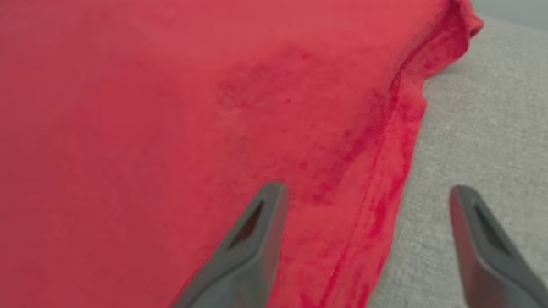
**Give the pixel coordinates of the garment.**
(85, 126)

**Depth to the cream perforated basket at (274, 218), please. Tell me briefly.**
The camera can't see the cream perforated basket from here.

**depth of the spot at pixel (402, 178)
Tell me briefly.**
Around 6.4 inches.

